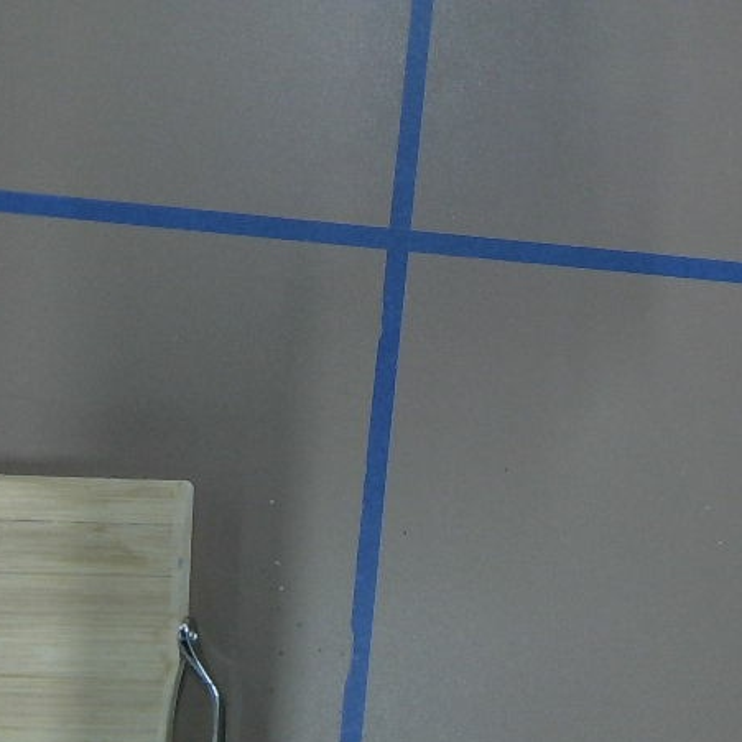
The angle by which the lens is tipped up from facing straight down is 3 deg.
